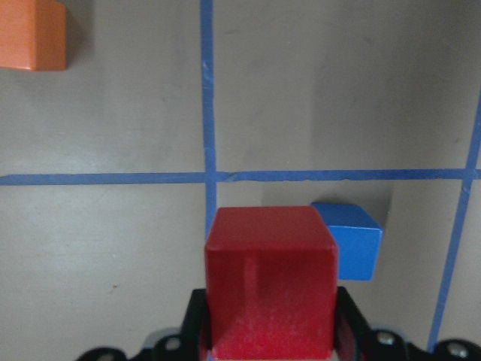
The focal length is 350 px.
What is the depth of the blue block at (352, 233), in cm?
30.2
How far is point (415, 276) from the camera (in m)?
0.351
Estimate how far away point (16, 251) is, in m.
0.320
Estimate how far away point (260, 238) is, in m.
0.131
